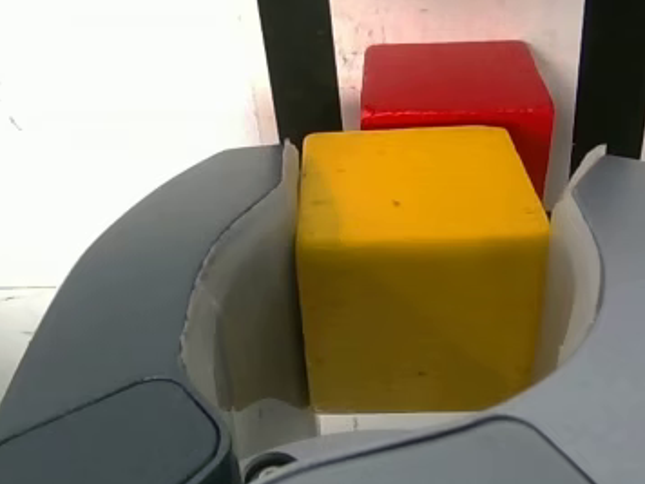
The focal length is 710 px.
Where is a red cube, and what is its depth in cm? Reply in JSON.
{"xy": [433, 82], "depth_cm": 16.0}
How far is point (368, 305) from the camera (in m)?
0.114
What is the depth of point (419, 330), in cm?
11.5
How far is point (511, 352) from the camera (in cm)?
11.5
